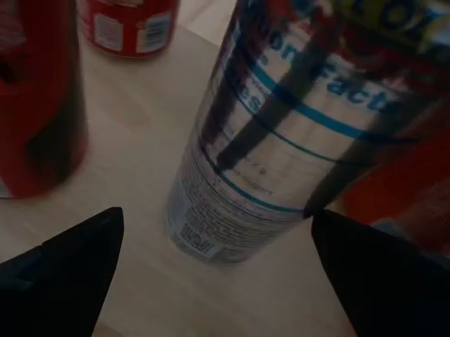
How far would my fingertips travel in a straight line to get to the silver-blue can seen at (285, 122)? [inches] 2.1 inches.
